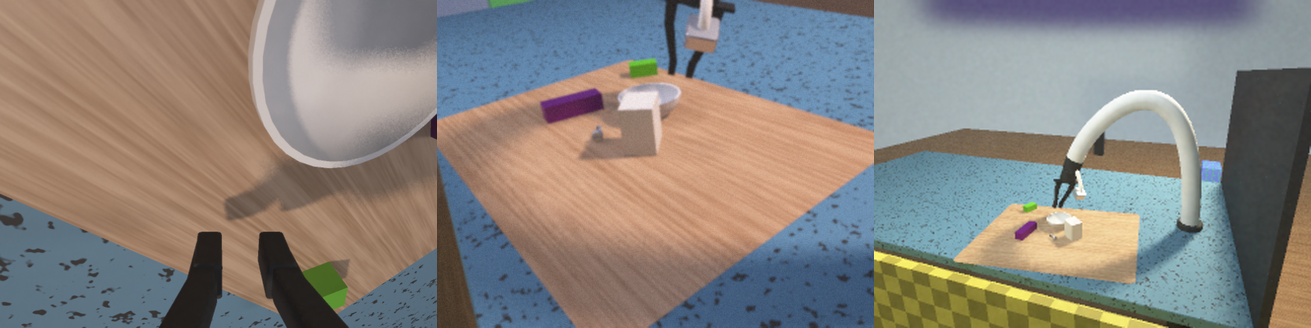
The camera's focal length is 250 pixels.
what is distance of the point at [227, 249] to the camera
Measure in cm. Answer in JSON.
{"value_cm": 15.9}
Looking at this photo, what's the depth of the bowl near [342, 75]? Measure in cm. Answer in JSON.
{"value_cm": 11.0}
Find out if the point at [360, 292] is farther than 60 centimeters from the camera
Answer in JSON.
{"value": false}
